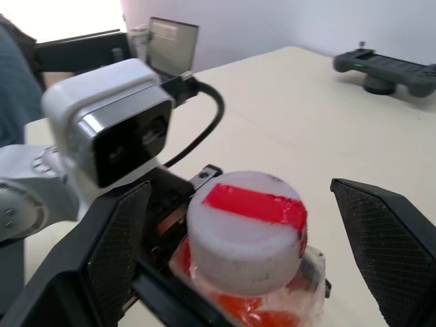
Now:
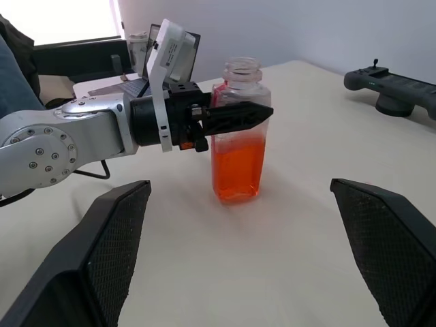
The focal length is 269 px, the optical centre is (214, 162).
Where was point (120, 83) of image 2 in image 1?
hidden
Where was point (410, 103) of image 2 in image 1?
[393, 81]
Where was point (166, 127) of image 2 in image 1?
moved
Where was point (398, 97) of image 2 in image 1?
[381, 76]
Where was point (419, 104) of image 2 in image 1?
[401, 82]
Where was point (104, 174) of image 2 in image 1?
hidden
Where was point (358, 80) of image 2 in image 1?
[345, 62]
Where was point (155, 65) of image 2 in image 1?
moved
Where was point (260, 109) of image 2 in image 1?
moved
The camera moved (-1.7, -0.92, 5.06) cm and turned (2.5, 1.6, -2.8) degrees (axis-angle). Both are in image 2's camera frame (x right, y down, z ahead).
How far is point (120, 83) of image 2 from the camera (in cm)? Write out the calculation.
Match in image 1: hidden, so can't triangulate
Depth by eye ≈ 111.0 cm
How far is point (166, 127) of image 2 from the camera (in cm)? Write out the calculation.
Match in image 1: it moved, so can't triangulate
Depth by eye ≈ 26.2 cm
